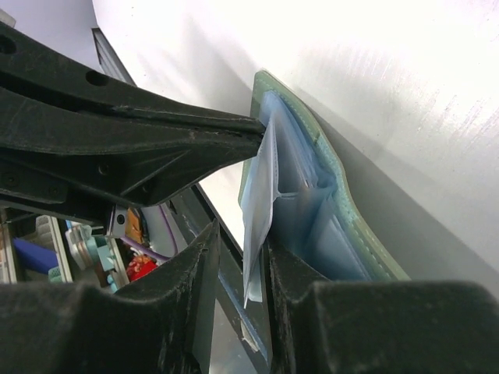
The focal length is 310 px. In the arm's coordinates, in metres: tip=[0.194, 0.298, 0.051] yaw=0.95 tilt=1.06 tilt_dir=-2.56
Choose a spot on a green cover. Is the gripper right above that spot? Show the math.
Green cover: at (376, 259)
Going straight down, the gripper lands at: (300, 205)
Offset right in the picture ~ 0.063 m
Offset up in the picture ~ 0.025 m (measured parallel to the ground, though from here the point appears below the landing spot)
Picture right, in the arm's axes = (cos(yaw), sin(yaw)) = (cos(0.95), sin(0.95)) = (0.582, 0.813)
Picture up, in the arm's axes = (-sin(yaw), cos(yaw)) = (-0.813, 0.582)
Move = offset right * picture right + offset up * picture up = 0.063 * (0.582, 0.813) + 0.025 * (-0.813, 0.582) = (0.016, 0.066) m
Goal = tip + move = (0.194, 0.298) + (0.016, 0.066) = (0.210, 0.364) m
Distance to move = sqrt(0.016**2 + 0.066**2) = 0.068 m
Lined up (within 0.02 m)? 0.068 >= 0.02, so no
